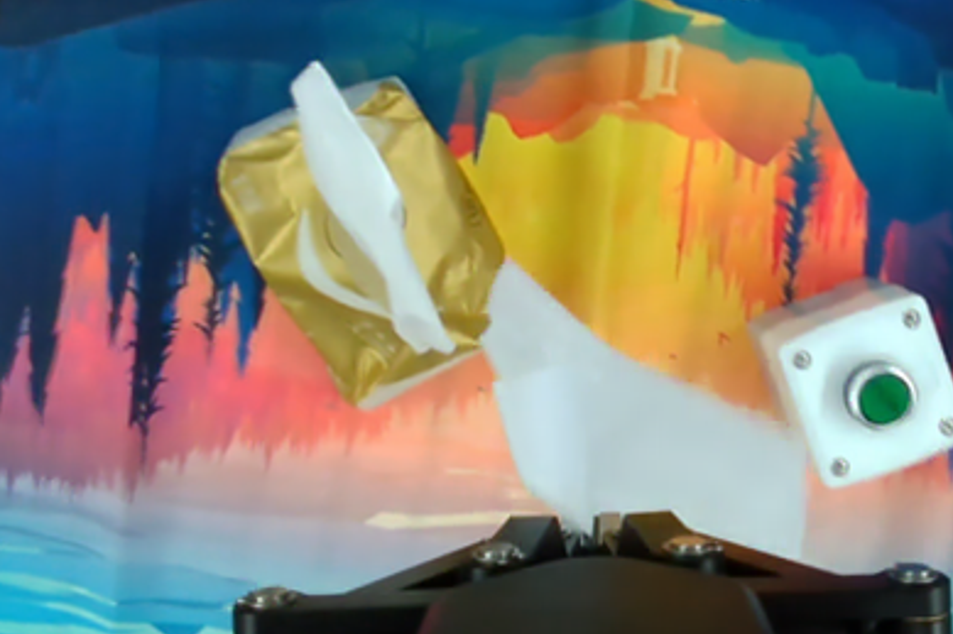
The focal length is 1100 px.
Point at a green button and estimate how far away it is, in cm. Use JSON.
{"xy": [888, 392], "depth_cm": 48.0}
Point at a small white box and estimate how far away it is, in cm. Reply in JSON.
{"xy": [848, 346], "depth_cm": 48.8}
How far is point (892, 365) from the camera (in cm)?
48.3
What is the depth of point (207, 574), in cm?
54.9
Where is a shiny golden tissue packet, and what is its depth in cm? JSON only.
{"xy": [265, 182], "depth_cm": 48.6}
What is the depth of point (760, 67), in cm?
54.4
